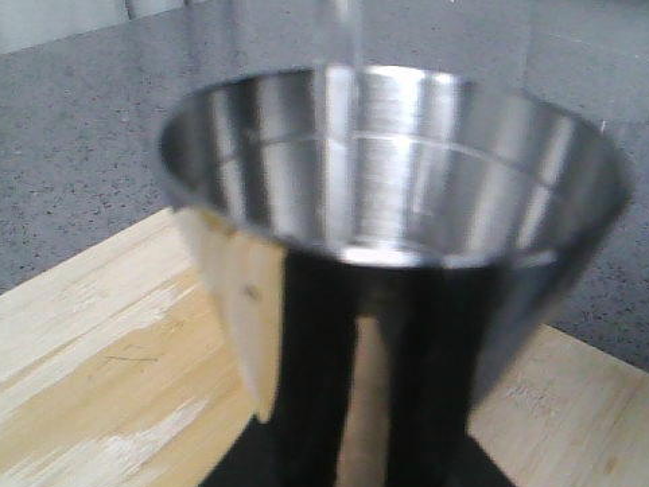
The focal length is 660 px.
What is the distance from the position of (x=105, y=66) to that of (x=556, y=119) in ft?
1.730

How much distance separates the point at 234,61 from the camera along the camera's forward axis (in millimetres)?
570

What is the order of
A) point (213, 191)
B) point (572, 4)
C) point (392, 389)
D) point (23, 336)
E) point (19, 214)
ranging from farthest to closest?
point (572, 4) → point (19, 214) → point (23, 336) → point (213, 191) → point (392, 389)

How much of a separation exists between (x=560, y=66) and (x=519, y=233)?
534mm

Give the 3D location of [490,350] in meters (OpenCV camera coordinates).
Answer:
(0.016, 0.010, 0.061)

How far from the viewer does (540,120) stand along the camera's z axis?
87mm

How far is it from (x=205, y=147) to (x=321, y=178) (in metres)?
0.022

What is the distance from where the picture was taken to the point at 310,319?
0.188ft

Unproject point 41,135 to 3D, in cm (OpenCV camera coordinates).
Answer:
(-18.9, -7.2, 45.7)

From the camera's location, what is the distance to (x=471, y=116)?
95 mm

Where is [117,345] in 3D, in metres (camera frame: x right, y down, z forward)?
(-0.084, 0.041, 0.276)

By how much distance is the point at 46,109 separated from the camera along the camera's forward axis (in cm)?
48.8

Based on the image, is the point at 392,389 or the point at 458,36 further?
the point at 458,36

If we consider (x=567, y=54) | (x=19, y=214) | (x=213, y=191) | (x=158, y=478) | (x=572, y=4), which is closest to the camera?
(x=213, y=191)

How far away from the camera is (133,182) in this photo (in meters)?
0.410

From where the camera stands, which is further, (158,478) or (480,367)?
(158,478)

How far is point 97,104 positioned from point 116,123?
3.5 cm

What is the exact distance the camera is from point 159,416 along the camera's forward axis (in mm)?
247

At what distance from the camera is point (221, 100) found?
3.36 inches

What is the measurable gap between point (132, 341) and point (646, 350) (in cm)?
22.7

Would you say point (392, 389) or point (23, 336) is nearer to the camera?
point (392, 389)

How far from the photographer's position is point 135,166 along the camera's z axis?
42.6cm

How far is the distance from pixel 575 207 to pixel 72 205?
35.5 centimetres
